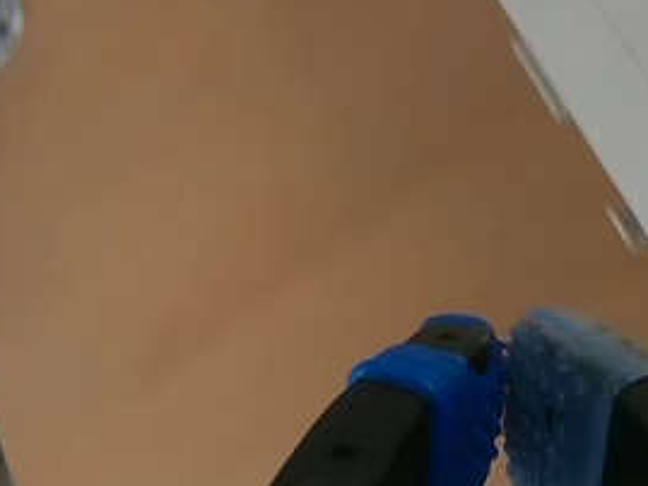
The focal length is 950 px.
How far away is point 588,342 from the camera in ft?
0.370

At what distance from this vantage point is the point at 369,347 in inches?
20.74

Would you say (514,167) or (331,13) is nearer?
(514,167)

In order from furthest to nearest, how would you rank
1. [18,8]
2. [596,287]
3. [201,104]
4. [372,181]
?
[18,8]
[201,104]
[372,181]
[596,287]

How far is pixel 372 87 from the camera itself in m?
0.563

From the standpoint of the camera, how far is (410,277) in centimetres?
52.3

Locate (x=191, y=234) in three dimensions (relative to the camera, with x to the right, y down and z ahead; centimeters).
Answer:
(-8.2, -0.4, 61.3)

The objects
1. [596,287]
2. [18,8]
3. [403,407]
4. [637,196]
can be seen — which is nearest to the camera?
[403,407]

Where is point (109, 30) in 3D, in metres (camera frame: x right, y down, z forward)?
(-0.148, -0.148, 0.692)

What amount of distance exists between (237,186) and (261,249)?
0.152 feet

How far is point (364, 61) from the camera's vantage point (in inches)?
22.41

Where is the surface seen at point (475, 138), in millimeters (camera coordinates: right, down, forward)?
(84, -57, 520)

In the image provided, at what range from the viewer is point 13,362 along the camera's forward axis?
0.678 metres

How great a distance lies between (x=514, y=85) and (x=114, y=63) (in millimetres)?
300

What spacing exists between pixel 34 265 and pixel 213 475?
217mm

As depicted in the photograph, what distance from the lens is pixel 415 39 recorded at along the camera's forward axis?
1.816ft

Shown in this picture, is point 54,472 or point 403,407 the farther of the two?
point 54,472

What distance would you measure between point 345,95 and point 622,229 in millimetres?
192

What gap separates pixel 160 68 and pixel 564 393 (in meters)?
0.580

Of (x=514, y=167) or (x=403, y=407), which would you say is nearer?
(x=403, y=407)

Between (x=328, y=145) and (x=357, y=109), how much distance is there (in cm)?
2.7

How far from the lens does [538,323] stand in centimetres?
12.1

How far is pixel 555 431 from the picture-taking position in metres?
0.113
